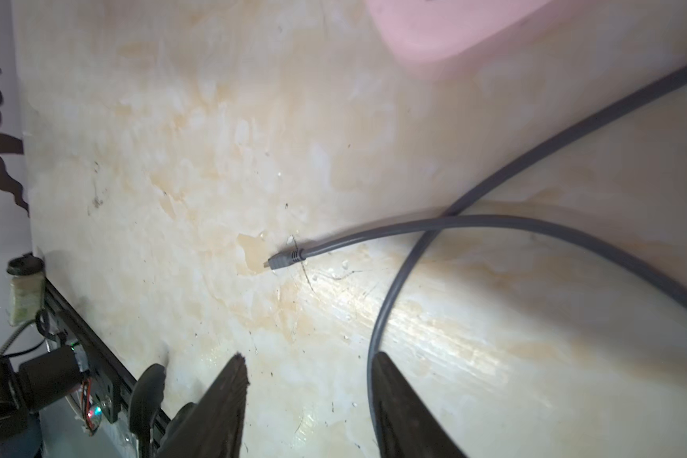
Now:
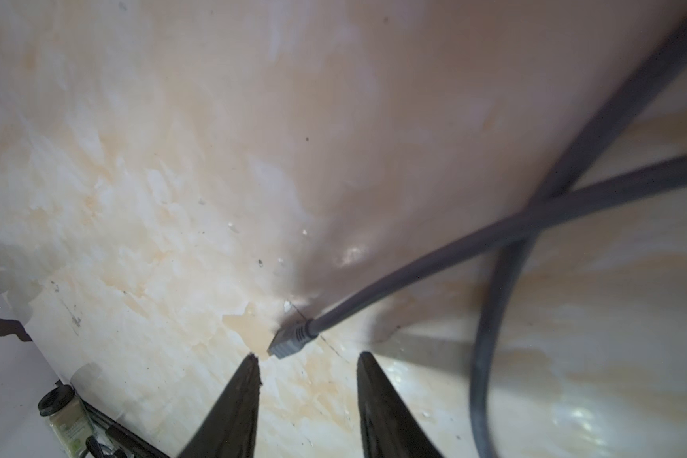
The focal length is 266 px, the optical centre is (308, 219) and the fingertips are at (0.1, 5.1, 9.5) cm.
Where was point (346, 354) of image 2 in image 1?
[314, 283]
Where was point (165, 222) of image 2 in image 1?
[233, 155]
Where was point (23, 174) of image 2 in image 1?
[132, 77]
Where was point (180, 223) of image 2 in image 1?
[244, 160]
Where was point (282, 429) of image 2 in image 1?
[239, 335]
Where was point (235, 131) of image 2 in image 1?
[311, 124]
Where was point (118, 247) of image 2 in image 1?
[182, 158]
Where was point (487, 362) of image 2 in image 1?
[391, 303]
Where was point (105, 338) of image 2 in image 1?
[118, 224]
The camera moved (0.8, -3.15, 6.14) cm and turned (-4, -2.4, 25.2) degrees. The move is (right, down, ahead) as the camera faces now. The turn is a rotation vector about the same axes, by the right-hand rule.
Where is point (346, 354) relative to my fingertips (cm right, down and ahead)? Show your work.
Same point in image 1: (314, 283)
Lens distortion: small
Corrected for the turn = (314, 283) rotated by (4, 2.4, -25.2) degrees = (347, 254)
Parallax in y = 254 − 354 = -100 px
Pixels from centre = 254 − 219 = 35 px
Depth = (focal length × move down − pixels from centre × move ahead) / parallax = (266 × (-3.15) − 35 × 6.14) / (-100) = (-837.9 − 214.9) / (-100) = -1052.8 / (-100) = 10.5 cm
Right of the camera ≈ 1.5 cm
Down from the camera ≈ 5.0 cm
Offset = (right, down, depth) − fingertips = (1.5, 5.0, 10.5) − (0.1, 5.1, 9.5) = (1.4, -0.1, 1.0) cm
If I closed now, would that point be between the fingertips? maybe
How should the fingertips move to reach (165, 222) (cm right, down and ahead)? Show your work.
Same point in image 1: (233, 155)
Lens distortion: small
Corrected for the turn = (233, 155) rotated by (4, 2.4, -25.2) degrees = (219, 173)
Parallax in x = 219 − 165 = 54 px
Pixels from centre = 219 − 308 = -89 px
Depth = (focal length × move right − pixels from centre × move ahead) / parallax = (266 × 0.8 − (-89) × 6.14) / 54 = (212.8 − (-546.46)) / 54 = 759.26 / 54 = 14.1 cm
Right of the camera = (x − centre x) × depth / focal length = (165 − 308) × 14.1 / 266 = -7.6 cm
Down from the camera = (y − centre y) × depth / focal length = (222 − 219) × 14.1 / 266 = 0.2 cm
Offset = (right, down, depth) − fingertips = (-7.6, 0.2, 14.1) − (0.1, 5.1, 9.5) = (-7.7, -4.9, 4.6) cm
If I closed now, would that point be between the fingertips? no
